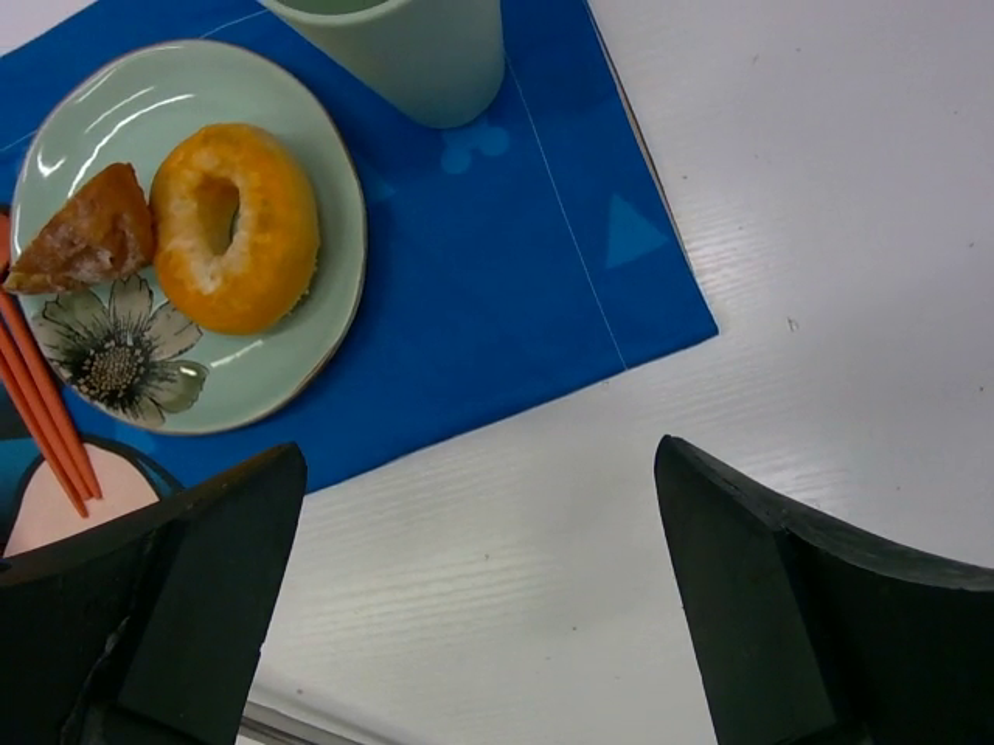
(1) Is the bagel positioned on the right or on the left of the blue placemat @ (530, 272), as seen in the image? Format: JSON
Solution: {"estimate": "left"}
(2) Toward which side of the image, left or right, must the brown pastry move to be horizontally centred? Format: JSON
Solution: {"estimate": "right"}
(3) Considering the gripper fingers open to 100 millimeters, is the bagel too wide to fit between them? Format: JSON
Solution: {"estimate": false}
